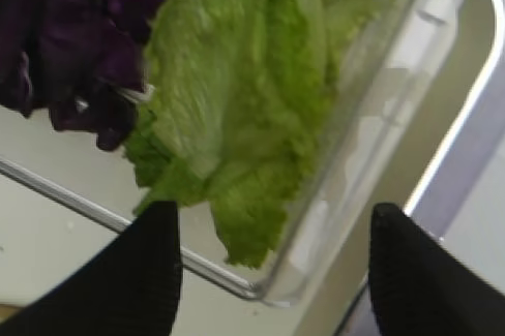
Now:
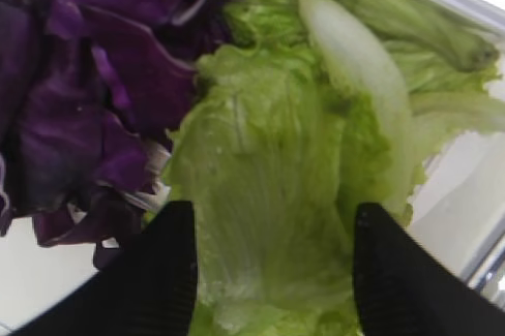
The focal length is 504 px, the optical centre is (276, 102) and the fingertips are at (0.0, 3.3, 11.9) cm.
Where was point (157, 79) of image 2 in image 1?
out of view
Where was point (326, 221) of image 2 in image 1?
[265, 88]
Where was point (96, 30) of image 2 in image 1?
out of view
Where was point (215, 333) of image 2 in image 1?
[190, 179]
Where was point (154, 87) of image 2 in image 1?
out of view
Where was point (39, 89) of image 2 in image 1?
out of view
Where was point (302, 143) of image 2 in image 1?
[246, 25]
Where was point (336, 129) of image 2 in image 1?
[270, 14]
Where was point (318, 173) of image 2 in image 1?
[258, 48]
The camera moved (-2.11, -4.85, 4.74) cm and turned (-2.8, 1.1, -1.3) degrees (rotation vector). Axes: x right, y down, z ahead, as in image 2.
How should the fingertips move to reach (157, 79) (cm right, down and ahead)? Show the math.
Match in image 1: out of view, so can't triangulate
Depth by eye: about 13.4 cm
Right of the camera = (x - centre x) * depth / focal length = (157 - 276) * 13.4 / 504 = -3.2 cm
Down from the camera = (y - centre y) * depth / focal length = (79 - 102) * 13.4 / 504 = -0.6 cm
From the fingertips = (right, down, depth) - fingertips = (-3.2, -0.6, 13.4) - (0.0, 3.3, 11.9) = (-3.2, -3.9, 1.5) cm
Between the fingers? no
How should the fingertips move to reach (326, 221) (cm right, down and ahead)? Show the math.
Match in image 1: (265, 88)
Lens distortion: small
With the camera's turn undone = (265, 88) rotated by (2.8, -1.1, 1.3) degrees = (256, 63)
Shift in y = 63 - 221 = -158 px
Pixels from centre = 63 - 102 = -39 px
Depth = (focal length * move down - pixels from centre * move ahead) / shift = (504 * (-4.85) - (-39) * 4.74) / (-158) = (-2444.4 - (-184.86)) / (-158) = -2259.54 / (-158) = 14.3 cm
Right of the camera = (x - centre x) * depth / focal length = (326 - 276) * 14.3 / 504 = 1.4 cm
Down from the camera = (y - centre y) * depth / focal length = (221 - 102) * 14.3 / 504 = 3.4 cm
From the fingertips = (right, down, depth) - fingertips = (1.4, 3.4, 14.3) - (0.0, 3.3, 11.9) = (1.4, 0.1, 2.4) cm
Between the fingers? no
